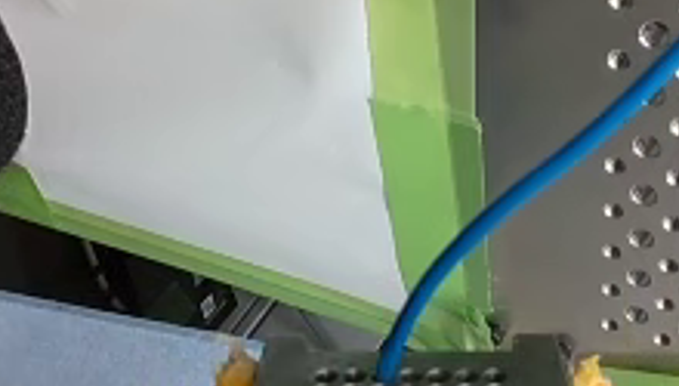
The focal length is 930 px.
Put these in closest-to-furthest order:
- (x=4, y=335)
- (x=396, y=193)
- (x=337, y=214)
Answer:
(x=396, y=193) → (x=337, y=214) → (x=4, y=335)

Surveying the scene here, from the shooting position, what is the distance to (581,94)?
11.42 inches

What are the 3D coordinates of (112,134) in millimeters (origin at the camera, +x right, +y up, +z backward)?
(-109, 28, -460)

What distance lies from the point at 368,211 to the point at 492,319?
70 millimetres

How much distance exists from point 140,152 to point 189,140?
42 millimetres

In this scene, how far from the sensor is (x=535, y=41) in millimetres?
286

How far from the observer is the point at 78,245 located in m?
0.90

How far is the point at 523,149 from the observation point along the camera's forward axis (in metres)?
0.32

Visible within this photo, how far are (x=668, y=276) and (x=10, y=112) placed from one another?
0.34m

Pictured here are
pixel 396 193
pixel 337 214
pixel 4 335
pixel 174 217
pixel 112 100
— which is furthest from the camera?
pixel 4 335

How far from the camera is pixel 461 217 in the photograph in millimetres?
356

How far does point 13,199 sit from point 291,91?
0.27m

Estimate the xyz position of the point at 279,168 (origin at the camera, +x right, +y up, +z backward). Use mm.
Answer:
(-25, 10, -398)

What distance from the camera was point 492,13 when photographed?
288mm

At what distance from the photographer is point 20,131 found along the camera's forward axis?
1.666 ft

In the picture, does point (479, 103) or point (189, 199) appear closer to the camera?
point (479, 103)

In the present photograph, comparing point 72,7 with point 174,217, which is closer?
point 72,7

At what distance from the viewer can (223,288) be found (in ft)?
3.54

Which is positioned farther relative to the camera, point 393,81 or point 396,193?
point 396,193

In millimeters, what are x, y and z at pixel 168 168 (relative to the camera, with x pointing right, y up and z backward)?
(-81, 11, -449)

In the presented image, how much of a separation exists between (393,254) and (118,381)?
0.659 feet

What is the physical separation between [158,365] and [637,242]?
0.899 feet

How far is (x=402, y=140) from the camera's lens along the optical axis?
344 mm
